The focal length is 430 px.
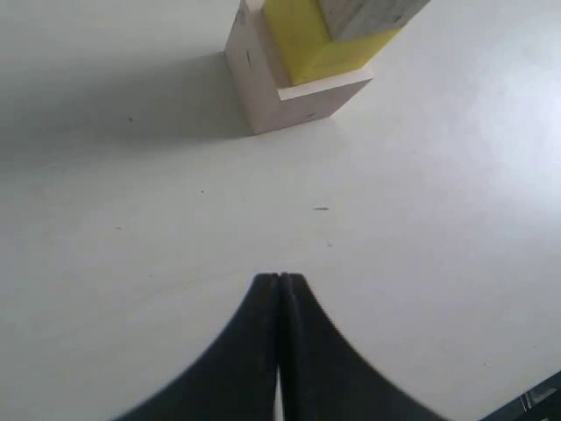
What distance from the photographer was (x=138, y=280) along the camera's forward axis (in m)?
0.322

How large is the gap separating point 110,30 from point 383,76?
9.95 inches

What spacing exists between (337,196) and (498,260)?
0.575 feet

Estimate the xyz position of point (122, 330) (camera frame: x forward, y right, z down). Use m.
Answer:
(0.312, -0.112, 0.100)

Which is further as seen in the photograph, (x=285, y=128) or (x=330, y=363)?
(x=285, y=128)

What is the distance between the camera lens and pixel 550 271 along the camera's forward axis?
43.8cm

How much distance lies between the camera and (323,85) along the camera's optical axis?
0.314m

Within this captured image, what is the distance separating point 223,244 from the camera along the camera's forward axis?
0.346 metres

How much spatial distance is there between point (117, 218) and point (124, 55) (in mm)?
135

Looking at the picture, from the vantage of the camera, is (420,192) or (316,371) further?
(420,192)

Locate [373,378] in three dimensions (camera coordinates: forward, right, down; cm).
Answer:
(7.1, 1.5, 3.0)

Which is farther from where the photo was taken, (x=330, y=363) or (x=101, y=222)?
(x=101, y=222)

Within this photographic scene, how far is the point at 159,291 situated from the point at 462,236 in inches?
11.12

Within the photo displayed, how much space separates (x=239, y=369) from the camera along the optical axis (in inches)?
2.81

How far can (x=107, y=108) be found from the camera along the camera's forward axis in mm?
343

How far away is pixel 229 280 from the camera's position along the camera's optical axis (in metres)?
0.342

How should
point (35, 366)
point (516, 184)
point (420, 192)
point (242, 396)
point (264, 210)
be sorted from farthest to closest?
point (516, 184), point (420, 192), point (264, 210), point (35, 366), point (242, 396)

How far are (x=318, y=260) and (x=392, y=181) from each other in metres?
0.107

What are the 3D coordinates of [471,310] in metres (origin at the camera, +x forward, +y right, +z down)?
(0.401, 0.177, 0.109)

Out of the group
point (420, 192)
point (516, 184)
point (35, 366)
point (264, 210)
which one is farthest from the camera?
point (516, 184)

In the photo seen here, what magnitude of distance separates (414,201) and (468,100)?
0.135 meters

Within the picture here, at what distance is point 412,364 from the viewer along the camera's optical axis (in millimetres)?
372

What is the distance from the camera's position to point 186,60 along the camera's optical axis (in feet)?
1.217
